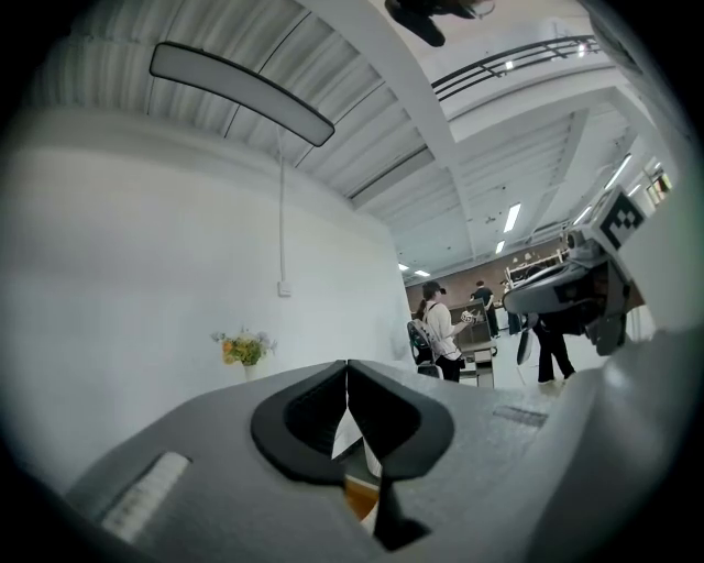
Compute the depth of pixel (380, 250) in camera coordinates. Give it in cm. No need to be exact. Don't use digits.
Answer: two hundred thirty-one centimetres
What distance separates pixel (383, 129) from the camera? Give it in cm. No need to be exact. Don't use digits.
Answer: one hundred nineteen centimetres
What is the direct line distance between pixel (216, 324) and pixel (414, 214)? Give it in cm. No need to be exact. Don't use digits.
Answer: two hundred ninety-eight centimetres
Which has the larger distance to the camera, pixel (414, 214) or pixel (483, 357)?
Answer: pixel (414, 214)
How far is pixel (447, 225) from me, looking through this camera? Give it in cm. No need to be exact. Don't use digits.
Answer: three hundred ten centimetres
